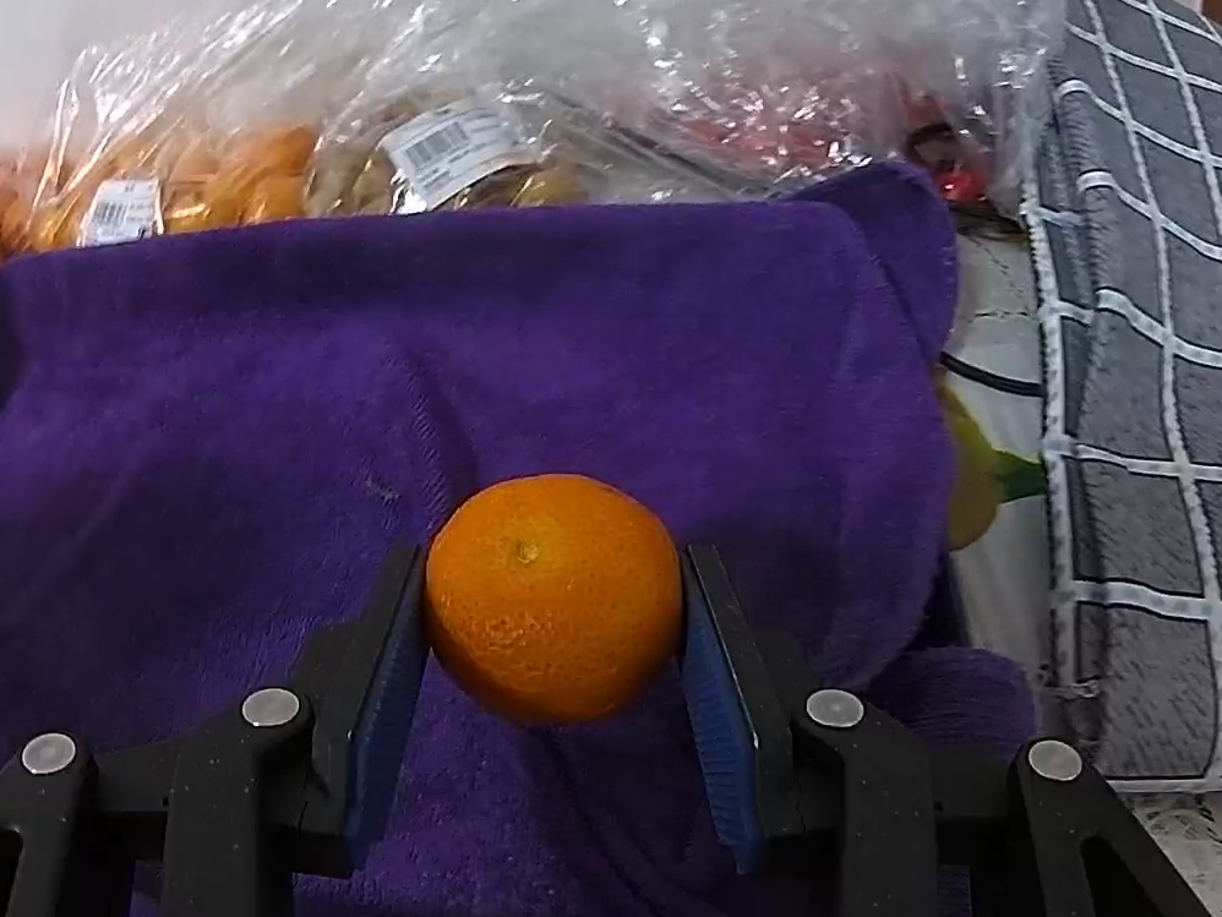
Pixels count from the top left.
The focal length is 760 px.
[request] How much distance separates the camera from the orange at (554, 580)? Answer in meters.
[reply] About 0.101 m.
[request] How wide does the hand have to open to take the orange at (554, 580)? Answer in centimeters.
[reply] About 3.7 cm.
